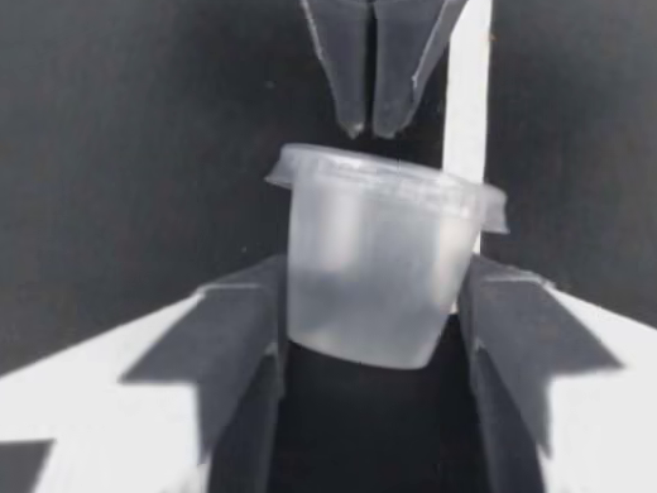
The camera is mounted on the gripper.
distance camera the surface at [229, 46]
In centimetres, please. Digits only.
18.6
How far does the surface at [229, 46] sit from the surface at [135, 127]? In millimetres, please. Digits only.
28
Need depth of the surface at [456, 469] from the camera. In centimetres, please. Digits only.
15.6
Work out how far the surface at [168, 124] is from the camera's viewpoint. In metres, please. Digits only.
0.181
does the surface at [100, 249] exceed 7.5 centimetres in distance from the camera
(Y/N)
Y
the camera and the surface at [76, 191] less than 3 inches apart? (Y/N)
N
